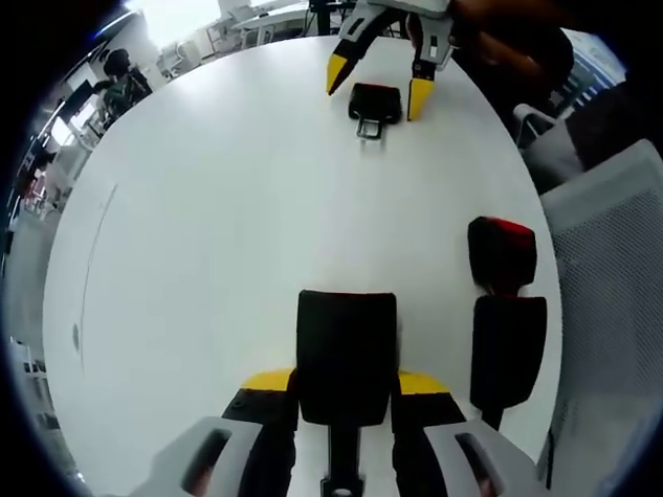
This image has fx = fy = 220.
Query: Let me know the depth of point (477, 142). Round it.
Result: 18 centimetres.
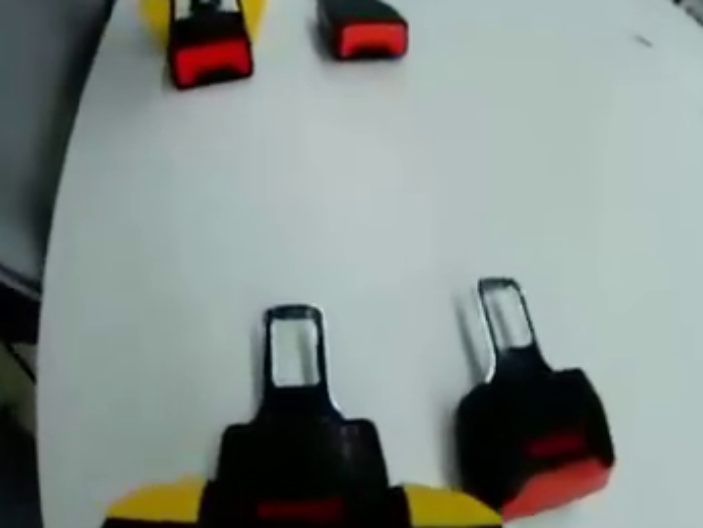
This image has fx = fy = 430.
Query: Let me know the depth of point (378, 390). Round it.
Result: 15 centimetres.
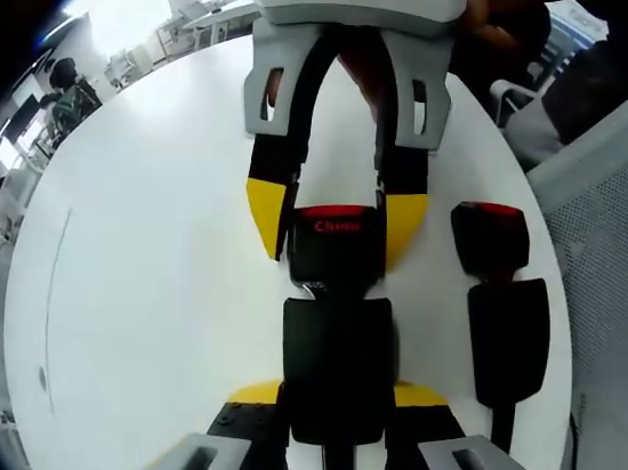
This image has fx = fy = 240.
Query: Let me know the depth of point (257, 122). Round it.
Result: 10 centimetres.
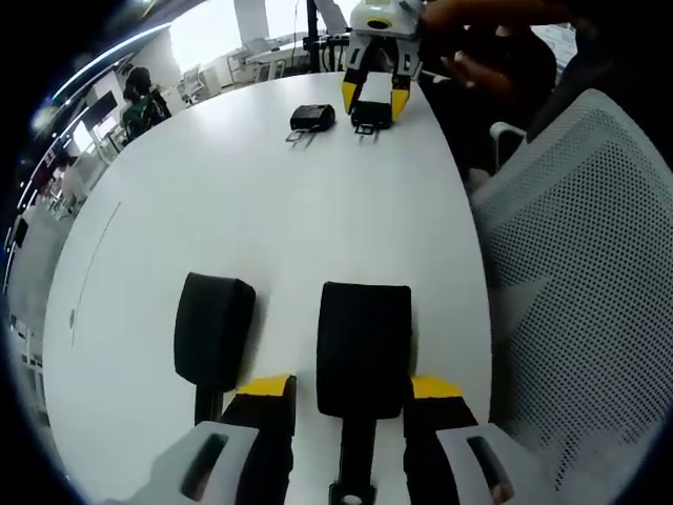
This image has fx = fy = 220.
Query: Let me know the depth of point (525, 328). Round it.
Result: 12 centimetres.
